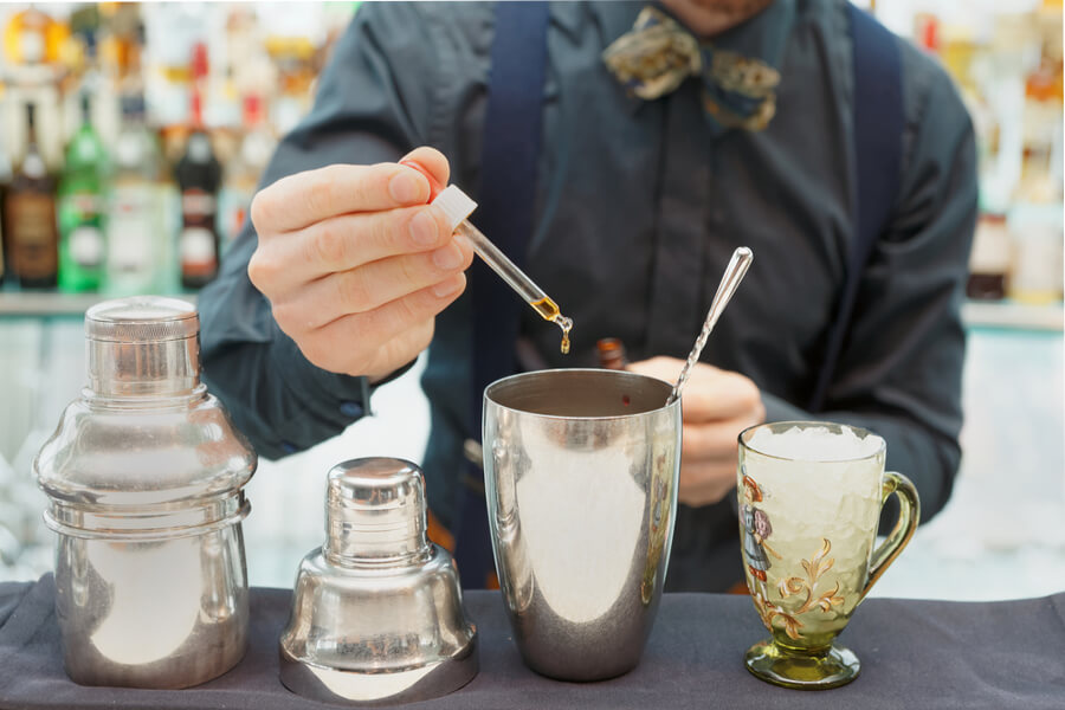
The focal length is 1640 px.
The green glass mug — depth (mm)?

approximately 839 millimetres

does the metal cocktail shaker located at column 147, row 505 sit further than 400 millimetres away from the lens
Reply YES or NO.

YES

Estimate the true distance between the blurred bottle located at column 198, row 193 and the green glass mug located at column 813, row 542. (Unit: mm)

approximately 1337 millimetres

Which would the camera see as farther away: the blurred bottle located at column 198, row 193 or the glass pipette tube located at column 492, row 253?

the blurred bottle

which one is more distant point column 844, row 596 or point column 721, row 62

point column 721, row 62

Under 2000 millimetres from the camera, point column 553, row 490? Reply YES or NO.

YES

